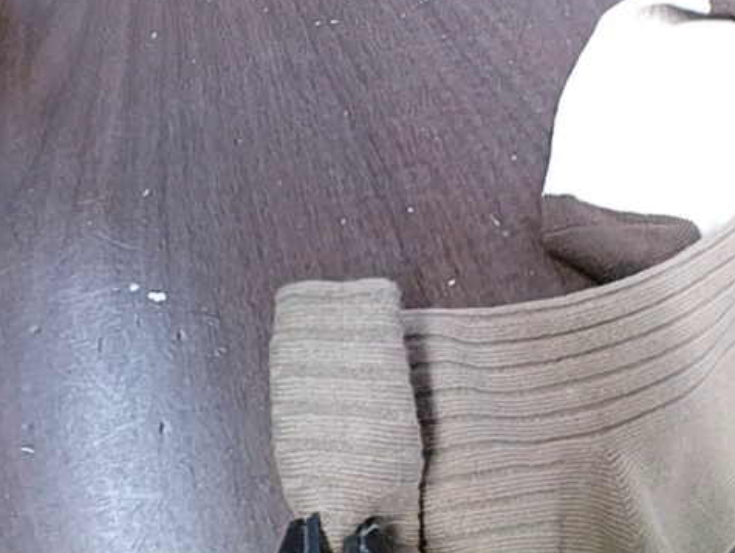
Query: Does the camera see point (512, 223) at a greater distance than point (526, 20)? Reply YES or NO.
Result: NO.
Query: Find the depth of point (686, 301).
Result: Its depth is about 11.8 cm.
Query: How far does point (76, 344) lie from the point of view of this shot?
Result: About 11.6 cm from the camera.
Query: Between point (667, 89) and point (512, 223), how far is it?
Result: Somewhere around 8.5 cm.
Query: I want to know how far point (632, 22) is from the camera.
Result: It's about 16.0 cm away.
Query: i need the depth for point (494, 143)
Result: 14.6 cm or so.
